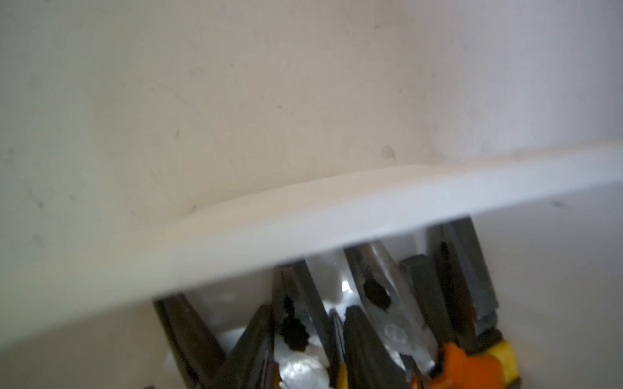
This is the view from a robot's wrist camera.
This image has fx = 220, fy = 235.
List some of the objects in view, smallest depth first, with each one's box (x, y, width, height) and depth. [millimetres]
1. orange handled tool: [430, 343, 75, 46]; 75 mm
2. dark gray metal tool: [154, 294, 72, 95]; 79 mm
3. dark gray metal tool: [344, 241, 94, 133]; 81 mm
4. dark gray metal tool: [273, 260, 66, 129]; 81 mm
5. dark gray metal tool: [435, 218, 66, 135]; 88 mm
6. dark gray metal tool: [399, 255, 56, 89]; 94 mm
7. dark gray metal tool: [329, 309, 16, 54]; 101 mm

